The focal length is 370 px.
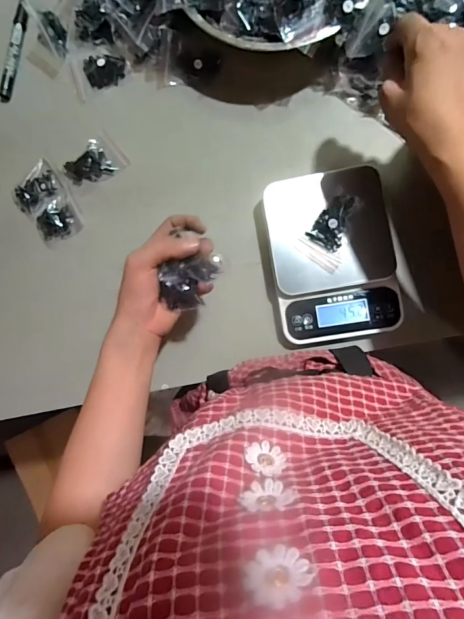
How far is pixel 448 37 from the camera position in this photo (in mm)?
290

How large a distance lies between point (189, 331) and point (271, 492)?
0.298 metres

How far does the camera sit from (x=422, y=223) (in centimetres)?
44.9

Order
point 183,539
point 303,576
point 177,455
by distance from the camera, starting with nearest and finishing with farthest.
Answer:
point 303,576, point 183,539, point 177,455

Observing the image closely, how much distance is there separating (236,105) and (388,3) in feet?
0.645

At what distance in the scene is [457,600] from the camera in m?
0.139

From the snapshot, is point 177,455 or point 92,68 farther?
point 92,68

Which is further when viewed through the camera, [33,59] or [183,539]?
[33,59]

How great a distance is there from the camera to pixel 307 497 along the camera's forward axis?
19.9 centimetres

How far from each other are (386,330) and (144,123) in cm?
41.4

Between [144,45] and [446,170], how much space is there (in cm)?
39.9

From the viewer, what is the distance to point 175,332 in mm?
478

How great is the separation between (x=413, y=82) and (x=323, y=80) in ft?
0.663

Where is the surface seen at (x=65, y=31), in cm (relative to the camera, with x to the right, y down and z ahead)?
(-22.5, -37.6, 49.5)

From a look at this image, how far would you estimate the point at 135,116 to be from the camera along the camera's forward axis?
0.493 metres

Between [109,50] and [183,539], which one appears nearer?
[183,539]

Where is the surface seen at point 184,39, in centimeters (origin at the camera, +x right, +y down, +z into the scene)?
(-6.1, -34.3, 46.7)

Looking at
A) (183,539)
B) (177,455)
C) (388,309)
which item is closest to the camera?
(183,539)

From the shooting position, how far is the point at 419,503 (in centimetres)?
17.7

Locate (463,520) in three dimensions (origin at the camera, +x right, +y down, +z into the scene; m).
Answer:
(0.103, 0.094, 0.164)

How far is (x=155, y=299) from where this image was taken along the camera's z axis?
371 millimetres

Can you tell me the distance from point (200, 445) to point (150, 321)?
6.20 inches

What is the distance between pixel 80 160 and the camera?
48.8cm
